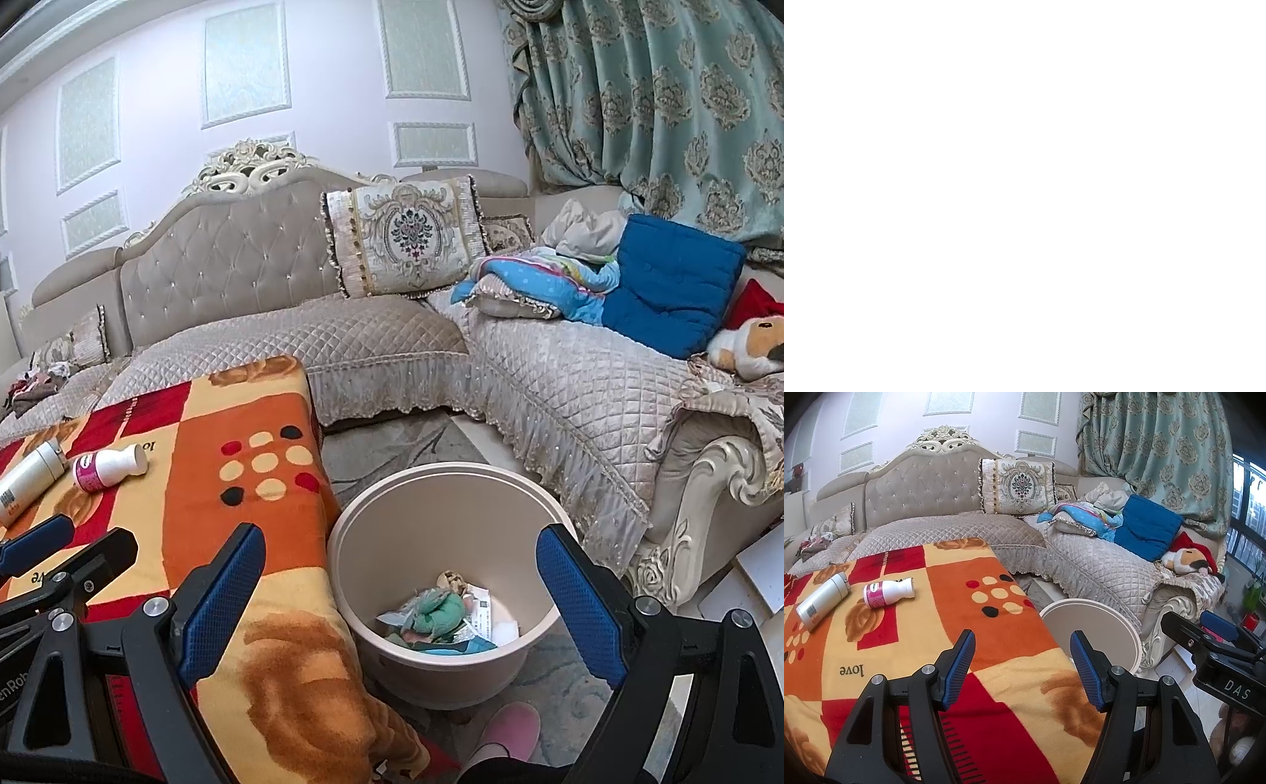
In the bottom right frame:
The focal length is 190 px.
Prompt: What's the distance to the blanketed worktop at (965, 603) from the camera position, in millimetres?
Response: about 336 mm

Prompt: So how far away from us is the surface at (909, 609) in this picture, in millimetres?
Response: about 303 mm

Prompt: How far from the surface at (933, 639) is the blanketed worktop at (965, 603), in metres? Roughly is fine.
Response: about 0.10 m

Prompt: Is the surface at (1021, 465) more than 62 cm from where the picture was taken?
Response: yes

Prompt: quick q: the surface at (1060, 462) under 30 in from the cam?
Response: no

